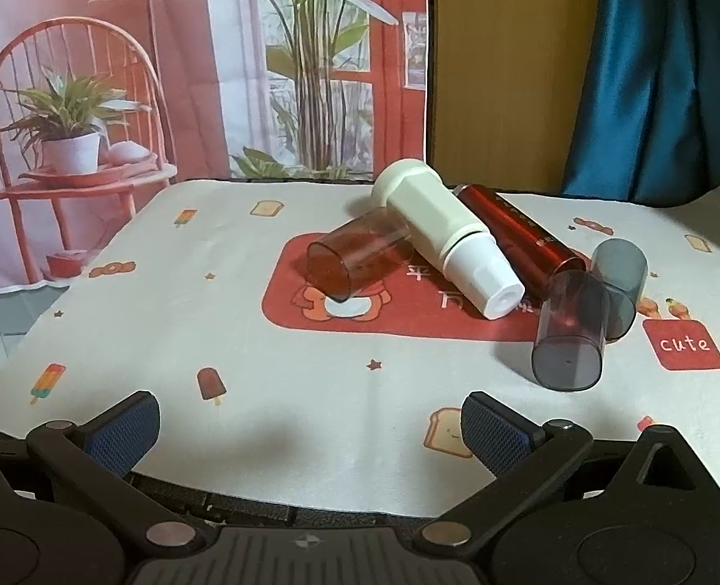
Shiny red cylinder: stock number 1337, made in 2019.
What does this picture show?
A robot gripper faces a table with a patterned cloth, on which lie a pale bottle with a white cap, a shiny red cylinder and some see-through cups.
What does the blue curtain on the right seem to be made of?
It seems to be made of fabric.
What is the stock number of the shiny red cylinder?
The stock number of the shiny red cylinder is 1337.
Can you measure the reddish cup @ [359, 260] to the dark red tube @ [517, 237], in inches? A rough figure will do. Reply in plain English.
Best guess: 7 inches.
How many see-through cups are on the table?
Three cups
